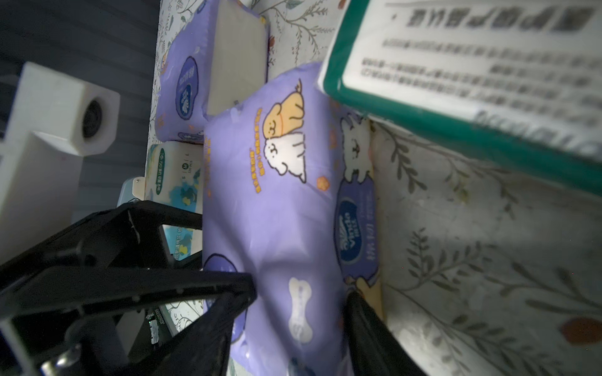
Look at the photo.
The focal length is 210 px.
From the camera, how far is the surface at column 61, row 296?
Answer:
approximately 7.6 cm
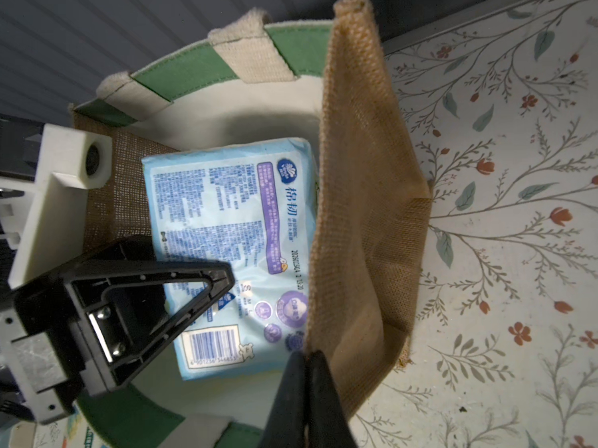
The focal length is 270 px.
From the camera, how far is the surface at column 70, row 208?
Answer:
approximately 16.6 cm
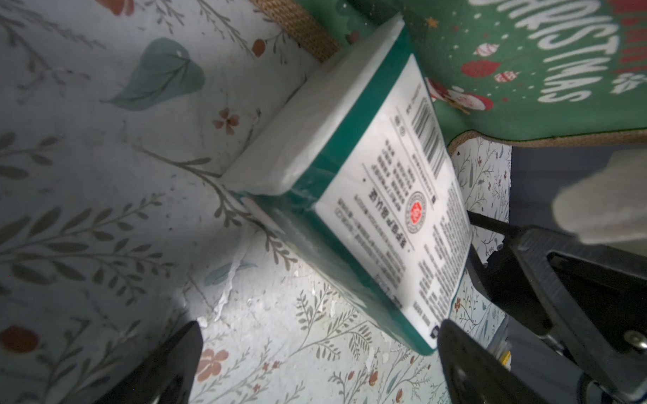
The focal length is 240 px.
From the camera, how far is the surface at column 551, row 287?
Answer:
approximately 11.6 cm
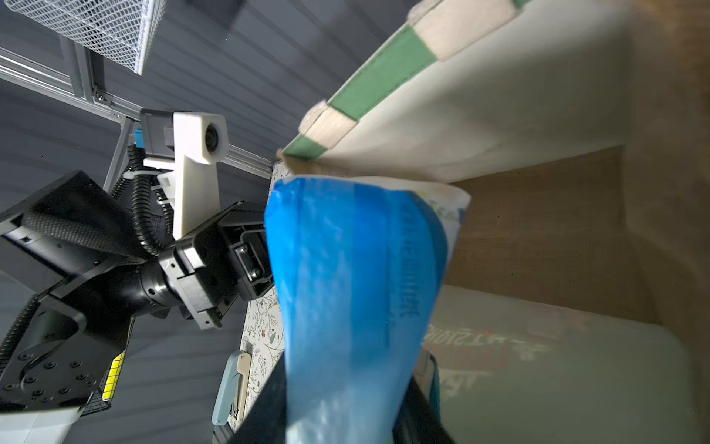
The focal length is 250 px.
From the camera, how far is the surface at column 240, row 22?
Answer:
approximately 36.4 cm
